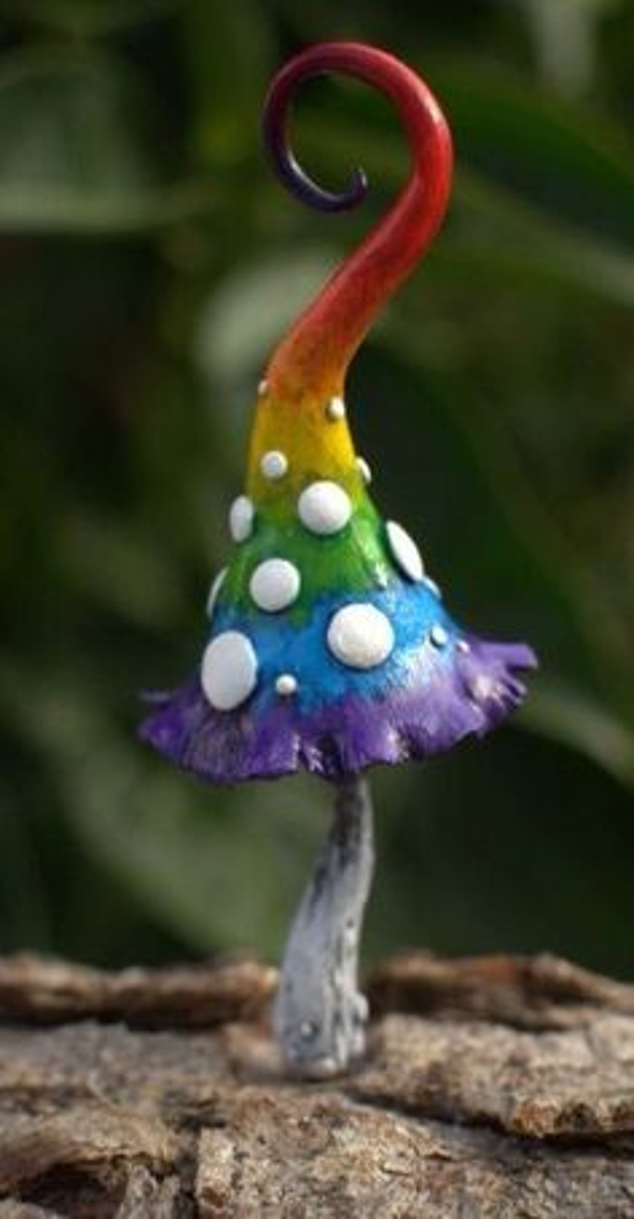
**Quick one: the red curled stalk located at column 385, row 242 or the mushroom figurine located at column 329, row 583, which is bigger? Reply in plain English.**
The mushroom figurine wins.

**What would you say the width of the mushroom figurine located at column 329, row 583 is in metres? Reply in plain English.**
Best guess: 0.025 m.

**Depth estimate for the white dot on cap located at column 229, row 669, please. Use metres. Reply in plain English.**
Roughly 0.265 m from the viewpoint.

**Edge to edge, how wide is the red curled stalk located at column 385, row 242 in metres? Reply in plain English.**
About 0.013 m.

